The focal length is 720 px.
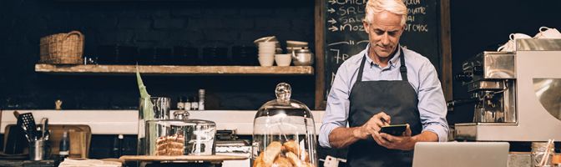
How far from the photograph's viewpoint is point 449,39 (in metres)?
5.04

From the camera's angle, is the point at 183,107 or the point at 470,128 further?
the point at 183,107

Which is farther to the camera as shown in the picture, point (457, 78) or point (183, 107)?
point (183, 107)

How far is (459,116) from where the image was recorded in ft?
16.8

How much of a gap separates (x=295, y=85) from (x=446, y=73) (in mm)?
1071

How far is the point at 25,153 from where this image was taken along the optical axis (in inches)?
195

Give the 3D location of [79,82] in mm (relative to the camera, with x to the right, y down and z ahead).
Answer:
(-1484, -9, 5348)

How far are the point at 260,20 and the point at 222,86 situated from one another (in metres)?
0.56

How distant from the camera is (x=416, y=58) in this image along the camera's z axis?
305 centimetres

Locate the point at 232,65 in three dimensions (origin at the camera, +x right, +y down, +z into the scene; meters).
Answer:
(-0.33, -0.12, 4.98)

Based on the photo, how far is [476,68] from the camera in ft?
12.3

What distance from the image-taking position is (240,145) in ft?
13.8

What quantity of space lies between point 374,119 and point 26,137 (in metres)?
3.03

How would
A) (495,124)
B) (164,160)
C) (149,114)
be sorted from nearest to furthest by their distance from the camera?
1. (164,160)
2. (149,114)
3. (495,124)

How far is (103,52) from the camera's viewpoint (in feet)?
16.4

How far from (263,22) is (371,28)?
2.36 metres

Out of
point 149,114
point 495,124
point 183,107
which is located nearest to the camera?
point 149,114

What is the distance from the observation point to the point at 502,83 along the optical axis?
370 centimetres

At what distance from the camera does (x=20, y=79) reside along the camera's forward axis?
17.5 ft

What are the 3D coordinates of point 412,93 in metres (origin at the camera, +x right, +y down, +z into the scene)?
(0.55, 0.04, 3.01)

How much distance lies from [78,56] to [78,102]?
0.53m

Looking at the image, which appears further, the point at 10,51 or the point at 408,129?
the point at 10,51

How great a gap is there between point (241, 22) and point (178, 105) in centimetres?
79
